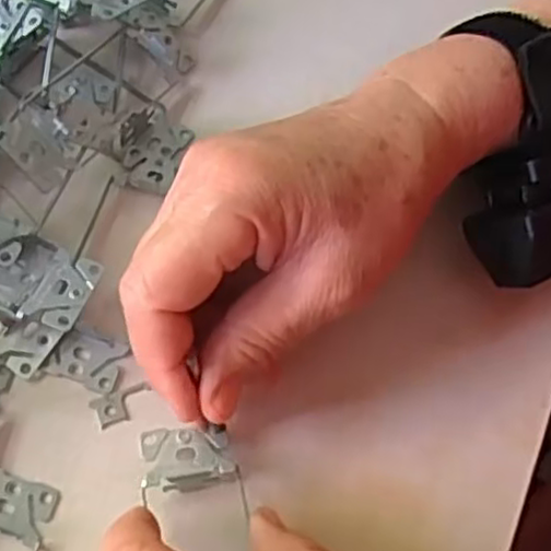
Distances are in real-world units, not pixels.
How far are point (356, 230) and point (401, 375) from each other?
0.084 meters

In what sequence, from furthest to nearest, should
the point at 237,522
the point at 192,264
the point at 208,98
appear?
the point at 208,98, the point at 237,522, the point at 192,264

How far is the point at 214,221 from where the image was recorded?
23.8 cm

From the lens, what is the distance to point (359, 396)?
31.1 cm

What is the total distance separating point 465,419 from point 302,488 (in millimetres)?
70

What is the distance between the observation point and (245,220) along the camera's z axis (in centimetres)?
23.9

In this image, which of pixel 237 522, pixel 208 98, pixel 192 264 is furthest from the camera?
pixel 208 98

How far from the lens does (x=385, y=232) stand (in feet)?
0.853

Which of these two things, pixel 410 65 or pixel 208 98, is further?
pixel 208 98

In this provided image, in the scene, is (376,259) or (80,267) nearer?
(376,259)

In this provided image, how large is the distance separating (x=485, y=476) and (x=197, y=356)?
0.124m

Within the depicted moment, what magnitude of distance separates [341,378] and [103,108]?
154 mm

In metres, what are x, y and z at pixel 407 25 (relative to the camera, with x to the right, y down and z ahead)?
(0.064, -0.123, 0.375)

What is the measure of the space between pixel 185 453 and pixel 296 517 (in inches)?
1.88

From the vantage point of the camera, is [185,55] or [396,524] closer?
[396,524]

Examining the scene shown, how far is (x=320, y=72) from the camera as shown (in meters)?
0.359

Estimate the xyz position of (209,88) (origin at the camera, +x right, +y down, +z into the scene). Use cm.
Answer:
(-3.1, -8.8, 34.9)

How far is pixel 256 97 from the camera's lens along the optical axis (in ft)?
1.149

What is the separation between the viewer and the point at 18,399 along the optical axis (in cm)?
29.2

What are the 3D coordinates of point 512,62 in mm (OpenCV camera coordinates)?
(85, -78, 286)

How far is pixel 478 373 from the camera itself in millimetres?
320

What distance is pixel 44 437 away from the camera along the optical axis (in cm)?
28.9
